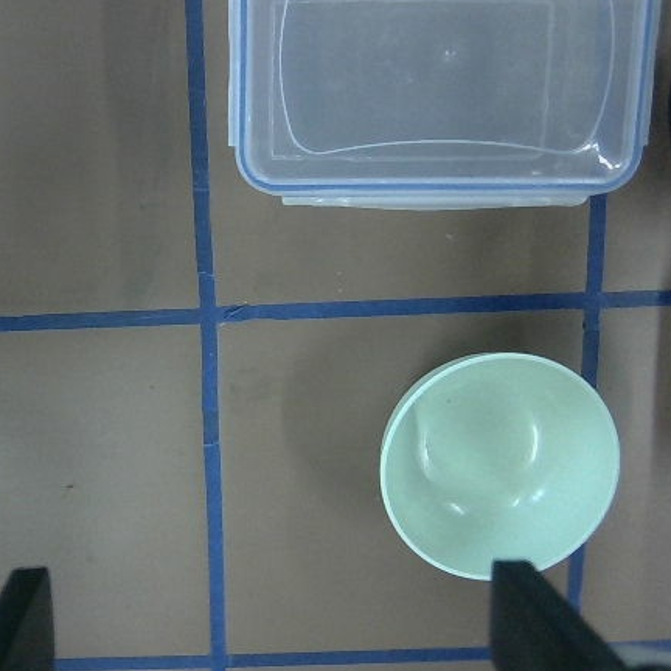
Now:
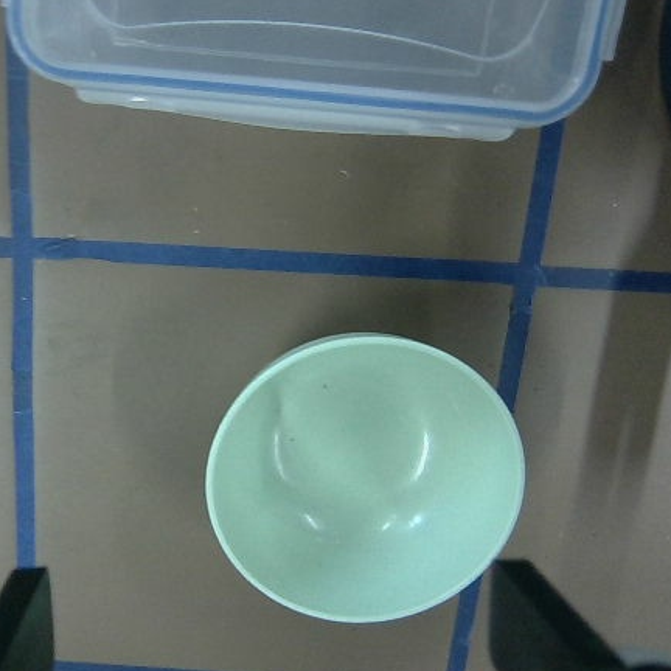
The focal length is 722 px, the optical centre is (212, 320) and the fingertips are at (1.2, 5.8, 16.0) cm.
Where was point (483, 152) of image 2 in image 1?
[551, 212]
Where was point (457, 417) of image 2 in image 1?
[558, 412]
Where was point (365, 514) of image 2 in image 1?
[493, 498]
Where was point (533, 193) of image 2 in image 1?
[590, 239]
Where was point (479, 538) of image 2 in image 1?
[587, 506]
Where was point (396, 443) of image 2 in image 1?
[512, 438]
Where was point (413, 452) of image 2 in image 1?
[527, 444]
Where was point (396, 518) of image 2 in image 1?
[519, 497]
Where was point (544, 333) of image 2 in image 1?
[611, 343]
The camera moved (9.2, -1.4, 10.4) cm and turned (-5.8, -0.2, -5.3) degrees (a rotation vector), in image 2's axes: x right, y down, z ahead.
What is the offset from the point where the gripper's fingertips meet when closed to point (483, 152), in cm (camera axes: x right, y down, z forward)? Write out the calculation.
Match in image 1: (551, 212)
Lens distortion: small
With the camera's turn undone = (551, 212) rotated by (5.8, 0.2, 5.3) degrees = (572, 169)
Parallax in x = 572 - 483 = 89 px
Pixels from centre = 572 - 212 = 360 px
Depth = (focal length * move right - pixels from centre * move ahead) / parallax = (722 * 9.2 - 360 * 10.4) / 89 = (6642.4 - 3744) / 89 = 2898.4 / 89 = 32.6 cm
Right of the camera = (x - centre x) * depth / focal length = (483 - 212) * 32.6 / 722 = 12.2 cm
Down from the camera = (y - centre y) * depth / focal length = (152 - 320) * 32.6 / 722 = -7.6 cm
Offset = (right, down, depth) - fingertips = (12.2, -7.6, 32.6) - (1.2, 5.8, 16.0) = (11.0, -13.4, 16.6) cm
Is that point where the fingertips would close? no
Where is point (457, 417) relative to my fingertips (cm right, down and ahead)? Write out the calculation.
Match in image 1: (558, 412)
Lens distortion: small
With the camera's turn undone = (558, 412) rotated by (5.8, 0.2, 5.3) degrees = (551, 370)
Parallax in x = 551 - 457 = 94 px
Pixels from centre = 551 - 212 = 339 px
Depth = (focal length * move right - pixels from centre * move ahead) / parallax = (722 * 9.2 - 339 * 10.4) / 94 = (6642.4 - 3525.6) / 94 = 3116.8 / 94 = 33.2 cm
Right of the camera = (x - centre x) * depth / focal length = (457 - 212) * 33.2 / 722 = 11.3 cm
Down from the camera = (y - centre y) * depth / focal length = (417 - 320) * 33.2 / 722 = 4.5 cm
Offset = (right, down, depth) - fingertips = (11.3, 4.5, 33.2) - (1.2, 5.8, 16.0) = (10.1, -1.3, 17.2) cm
Is that point where the fingertips would close? no
